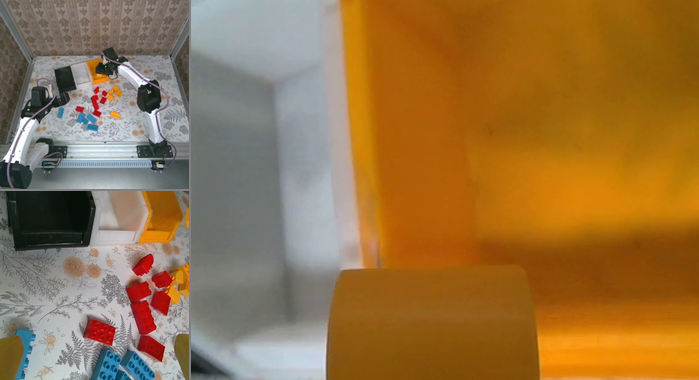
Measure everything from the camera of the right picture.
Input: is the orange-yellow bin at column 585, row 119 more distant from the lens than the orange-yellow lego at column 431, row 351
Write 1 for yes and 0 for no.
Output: 1
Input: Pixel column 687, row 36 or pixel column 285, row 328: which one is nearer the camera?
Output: pixel column 687, row 36
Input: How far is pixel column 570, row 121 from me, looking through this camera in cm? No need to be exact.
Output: 21
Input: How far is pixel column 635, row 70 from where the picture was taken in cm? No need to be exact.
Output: 20
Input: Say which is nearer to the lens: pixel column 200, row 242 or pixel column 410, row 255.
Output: pixel column 410, row 255
